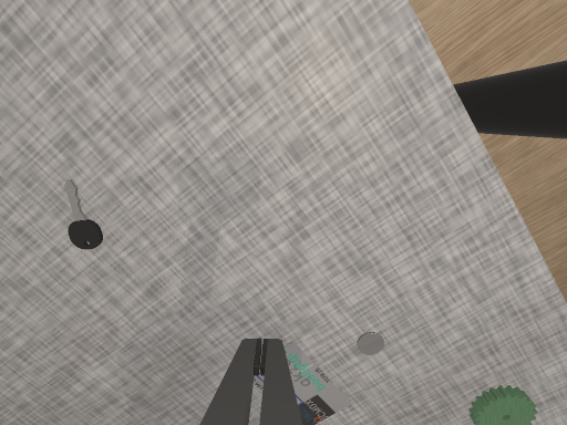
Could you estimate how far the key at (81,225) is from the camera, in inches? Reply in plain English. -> The key at (81,225) appears at a camera distance of 8.0 inches.
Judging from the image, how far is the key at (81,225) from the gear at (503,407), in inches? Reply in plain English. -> The straight-line distance between the key at (81,225) and the gear at (503,407) is 14.5 inches.
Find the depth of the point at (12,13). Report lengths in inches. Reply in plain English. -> The distance from the camera to the point at (12,13) is 6.6 inches.
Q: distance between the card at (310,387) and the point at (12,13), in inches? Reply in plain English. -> A string stretched from the card at (310,387) to the point at (12,13) would measure 13.1 inches.
